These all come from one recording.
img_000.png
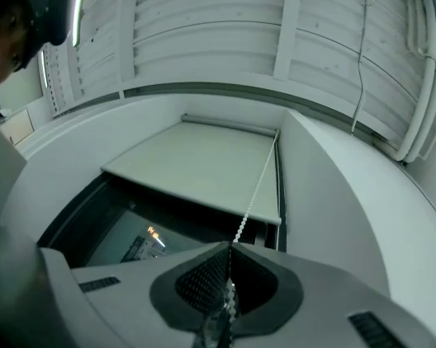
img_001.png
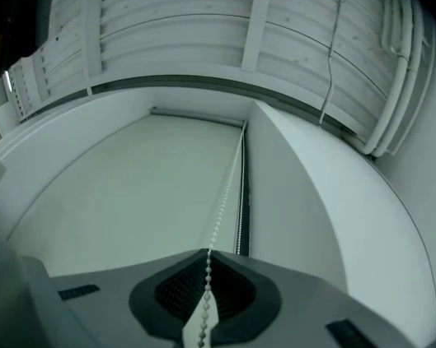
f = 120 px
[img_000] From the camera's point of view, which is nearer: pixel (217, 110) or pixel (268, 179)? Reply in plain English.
Looks like pixel (268, 179).
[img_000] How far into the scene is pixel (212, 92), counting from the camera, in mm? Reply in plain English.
Close to 1056 mm.
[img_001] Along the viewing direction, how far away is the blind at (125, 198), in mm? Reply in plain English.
317 mm, roughly.
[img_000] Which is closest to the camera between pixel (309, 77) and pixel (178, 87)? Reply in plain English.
That's pixel (309, 77).
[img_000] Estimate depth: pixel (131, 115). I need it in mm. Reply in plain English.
Roughly 576 mm.
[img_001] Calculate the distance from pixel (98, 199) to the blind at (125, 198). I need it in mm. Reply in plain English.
Roughly 98 mm in a straight line.
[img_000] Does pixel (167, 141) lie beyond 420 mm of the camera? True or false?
True.
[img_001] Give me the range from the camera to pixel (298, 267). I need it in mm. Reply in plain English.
I'd say 119 mm.
